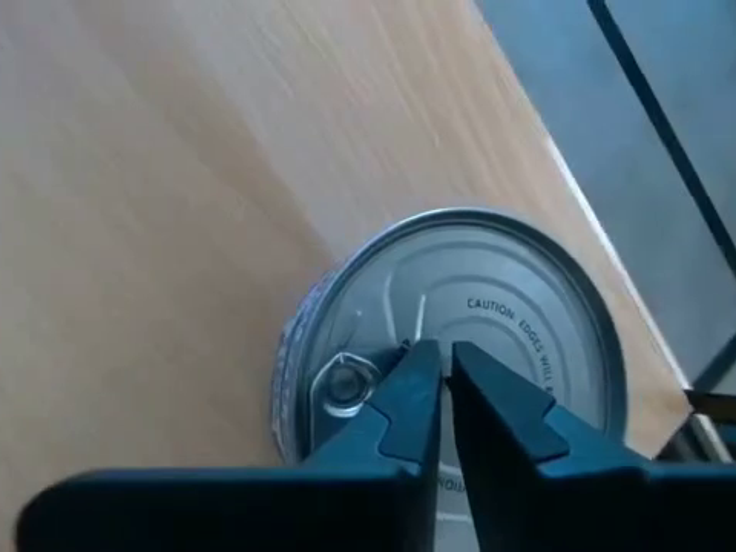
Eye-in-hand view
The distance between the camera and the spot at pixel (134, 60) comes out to 12.3 centimetres.
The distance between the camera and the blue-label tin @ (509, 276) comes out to 12.0 centimetres.
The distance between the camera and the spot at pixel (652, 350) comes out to 16.9 centimetres.
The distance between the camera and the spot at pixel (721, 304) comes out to 135.9 centimetres.
